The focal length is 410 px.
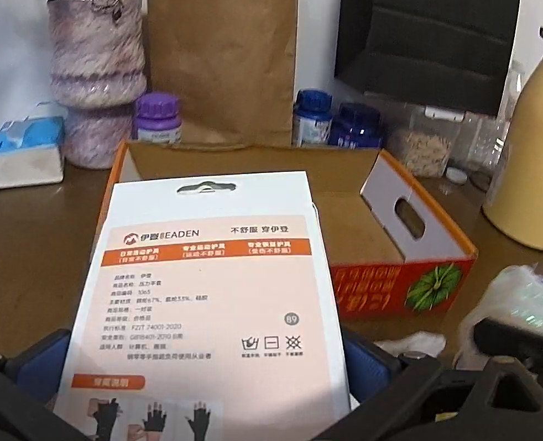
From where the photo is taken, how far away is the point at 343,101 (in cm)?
65.9

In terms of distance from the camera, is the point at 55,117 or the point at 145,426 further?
the point at 55,117

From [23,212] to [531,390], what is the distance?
49.2 cm

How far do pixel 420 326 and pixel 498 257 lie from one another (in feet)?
0.666

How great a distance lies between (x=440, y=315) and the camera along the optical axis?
14.60 inches

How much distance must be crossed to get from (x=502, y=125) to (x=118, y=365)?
0.824 m

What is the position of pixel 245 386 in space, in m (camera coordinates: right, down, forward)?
(-0.007, 0.049, 0.114)

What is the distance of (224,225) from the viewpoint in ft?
0.525

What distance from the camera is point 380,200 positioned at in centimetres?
50.1

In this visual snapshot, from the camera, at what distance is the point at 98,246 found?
153 millimetres

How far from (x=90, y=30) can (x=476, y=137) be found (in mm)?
694

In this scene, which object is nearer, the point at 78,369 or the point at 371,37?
the point at 78,369

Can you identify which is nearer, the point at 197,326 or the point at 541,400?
the point at 541,400

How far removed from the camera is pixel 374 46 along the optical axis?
0.504 m

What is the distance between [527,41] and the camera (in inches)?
25.38

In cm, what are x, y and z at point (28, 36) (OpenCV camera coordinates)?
(-35.5, -28.7, 50.0)

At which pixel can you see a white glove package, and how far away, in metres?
(210, 305), 0.134 metres

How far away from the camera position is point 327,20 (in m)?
0.582
